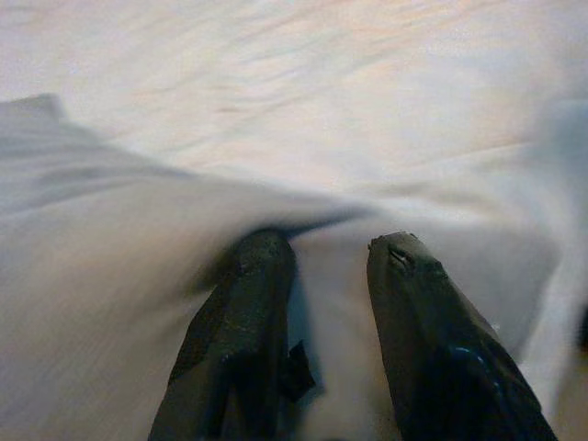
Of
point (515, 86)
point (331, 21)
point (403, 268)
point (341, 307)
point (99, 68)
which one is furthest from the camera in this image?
point (99, 68)

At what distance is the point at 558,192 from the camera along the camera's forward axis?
202mm

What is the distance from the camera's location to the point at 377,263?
84 mm

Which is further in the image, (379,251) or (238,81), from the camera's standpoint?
(238,81)

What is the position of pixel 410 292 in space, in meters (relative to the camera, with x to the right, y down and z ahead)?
(0.021, 0.013, 0.070)

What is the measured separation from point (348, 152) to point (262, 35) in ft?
0.492

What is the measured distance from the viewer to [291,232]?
0.388ft

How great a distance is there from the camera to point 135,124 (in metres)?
0.292

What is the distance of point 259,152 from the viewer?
0.770 ft

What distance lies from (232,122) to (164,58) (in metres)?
0.129

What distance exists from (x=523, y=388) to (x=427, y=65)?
0.220 metres

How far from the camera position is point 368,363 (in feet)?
0.292

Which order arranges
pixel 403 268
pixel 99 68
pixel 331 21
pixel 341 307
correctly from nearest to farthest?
pixel 403 268, pixel 341 307, pixel 331 21, pixel 99 68

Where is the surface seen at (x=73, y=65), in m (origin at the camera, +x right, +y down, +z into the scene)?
(-0.234, -0.165, 0.389)

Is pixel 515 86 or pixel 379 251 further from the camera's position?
pixel 515 86

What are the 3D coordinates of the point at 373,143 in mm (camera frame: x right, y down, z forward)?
(44, -46, 216)

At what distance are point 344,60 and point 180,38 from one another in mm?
173

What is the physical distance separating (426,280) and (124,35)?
423mm

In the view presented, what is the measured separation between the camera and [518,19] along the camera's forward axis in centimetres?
23.9

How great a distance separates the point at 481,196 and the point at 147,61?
0.307m

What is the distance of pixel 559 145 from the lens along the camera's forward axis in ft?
0.701

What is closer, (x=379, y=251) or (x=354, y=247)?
(x=379, y=251)

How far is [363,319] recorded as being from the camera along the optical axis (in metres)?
0.096
